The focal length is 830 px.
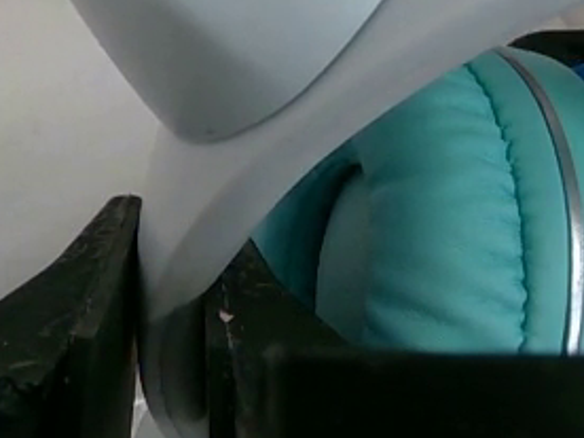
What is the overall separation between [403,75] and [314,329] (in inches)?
1.17

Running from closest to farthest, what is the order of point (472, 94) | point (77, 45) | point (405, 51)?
point (405, 51) → point (472, 94) → point (77, 45)

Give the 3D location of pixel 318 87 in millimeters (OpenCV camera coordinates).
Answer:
(3, -13, 82)

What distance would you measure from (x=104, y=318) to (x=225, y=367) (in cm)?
2.1

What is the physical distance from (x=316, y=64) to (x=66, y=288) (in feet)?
0.141

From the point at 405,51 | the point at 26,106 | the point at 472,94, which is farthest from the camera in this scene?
the point at 26,106

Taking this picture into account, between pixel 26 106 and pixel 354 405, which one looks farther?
pixel 26 106

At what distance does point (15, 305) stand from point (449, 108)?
0.187 feet

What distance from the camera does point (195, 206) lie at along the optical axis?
95 millimetres

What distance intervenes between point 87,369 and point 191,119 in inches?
1.14

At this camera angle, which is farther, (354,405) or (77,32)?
(77,32)

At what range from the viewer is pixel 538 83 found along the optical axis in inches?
4.23

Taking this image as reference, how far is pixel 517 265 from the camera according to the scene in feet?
0.323

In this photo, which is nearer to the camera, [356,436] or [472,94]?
[356,436]

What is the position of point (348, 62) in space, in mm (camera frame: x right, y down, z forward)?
(5, -15, 80)

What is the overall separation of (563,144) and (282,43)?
1.55 inches

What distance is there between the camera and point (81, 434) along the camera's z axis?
0.267ft

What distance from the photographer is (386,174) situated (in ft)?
0.341

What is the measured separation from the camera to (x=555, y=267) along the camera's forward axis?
0.317 feet

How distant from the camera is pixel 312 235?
5.10 inches

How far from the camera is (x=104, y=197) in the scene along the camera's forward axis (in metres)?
0.410

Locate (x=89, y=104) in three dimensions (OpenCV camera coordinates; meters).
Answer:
(-0.102, -0.058, 0.411)

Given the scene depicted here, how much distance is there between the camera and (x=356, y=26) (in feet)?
0.260
